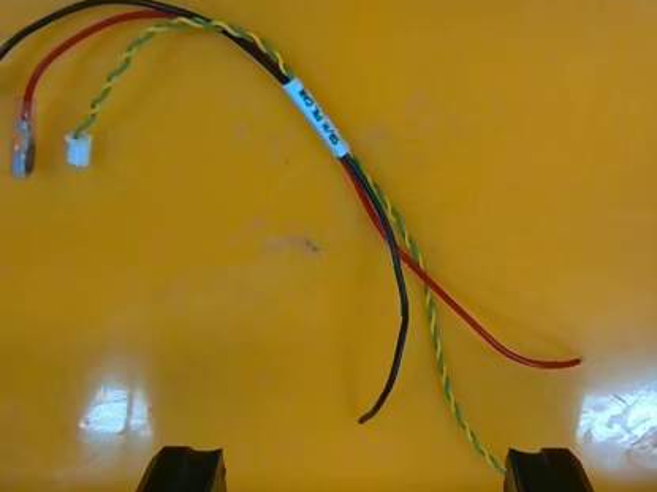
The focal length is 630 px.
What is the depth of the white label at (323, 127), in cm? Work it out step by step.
True size ≈ 2.4 cm
Edge pixels: (290, 83), (346, 156)
Size in the image = √((346 - 290)² + (156 - 83)²) = 92 px
Distance from the camera = focal length × true size / size in the image = 630 × 2.4 / 92 = 16.4 cm
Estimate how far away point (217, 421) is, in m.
0.193
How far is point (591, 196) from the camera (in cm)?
17.7
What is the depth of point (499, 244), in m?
0.180
